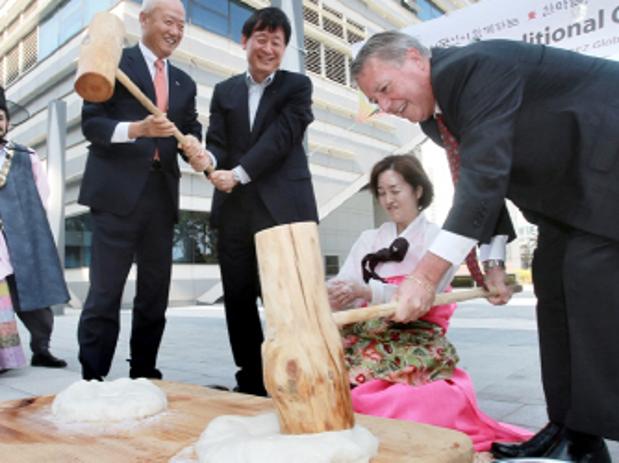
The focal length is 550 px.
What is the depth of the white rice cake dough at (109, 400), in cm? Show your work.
Edges: (51, 405), (167, 399)
Physical size ≈ 34.0 cm
Size in the image = √((167 − 51)² + (405 − 399)²) = 116 px
Distance from the camera = focal length × physical size / size in the image = 550 × 34.0 / 116 = 161.2 cm
